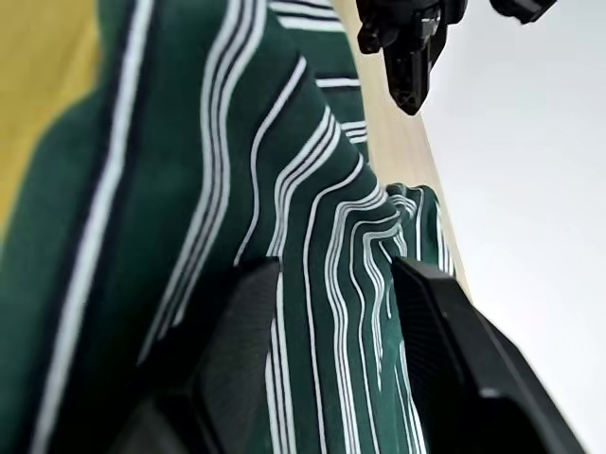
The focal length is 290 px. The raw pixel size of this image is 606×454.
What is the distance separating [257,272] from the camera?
0.083 m

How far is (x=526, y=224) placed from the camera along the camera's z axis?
533 millimetres

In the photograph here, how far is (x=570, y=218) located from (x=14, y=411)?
0.688 m

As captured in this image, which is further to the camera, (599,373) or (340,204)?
(599,373)

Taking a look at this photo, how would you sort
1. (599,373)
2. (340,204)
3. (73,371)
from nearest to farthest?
(73,371)
(340,204)
(599,373)

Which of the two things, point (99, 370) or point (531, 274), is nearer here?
point (99, 370)

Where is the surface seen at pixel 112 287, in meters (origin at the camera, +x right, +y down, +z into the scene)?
(-0.050, 0.011, 0.075)

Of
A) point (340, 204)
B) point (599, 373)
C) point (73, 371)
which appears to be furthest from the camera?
point (599, 373)

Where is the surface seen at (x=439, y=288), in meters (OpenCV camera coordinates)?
(0.033, 0.011, 0.071)

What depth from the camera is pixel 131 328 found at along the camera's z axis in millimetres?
78

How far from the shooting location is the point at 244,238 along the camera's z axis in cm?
9.9

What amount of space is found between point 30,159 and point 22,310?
0.116ft

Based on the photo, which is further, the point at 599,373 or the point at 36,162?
the point at 599,373

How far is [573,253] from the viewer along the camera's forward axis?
1.603 ft

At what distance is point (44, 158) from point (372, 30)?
0.232 meters

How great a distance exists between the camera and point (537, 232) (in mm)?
522

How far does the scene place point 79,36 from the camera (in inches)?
2.93

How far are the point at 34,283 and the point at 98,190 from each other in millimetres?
25

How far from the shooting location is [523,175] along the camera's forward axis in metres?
0.550

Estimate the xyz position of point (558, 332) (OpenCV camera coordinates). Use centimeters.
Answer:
(42.7, 14.9, 48.1)

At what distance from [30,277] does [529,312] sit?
0.652 metres

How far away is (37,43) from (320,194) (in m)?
0.101

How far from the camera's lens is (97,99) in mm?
74
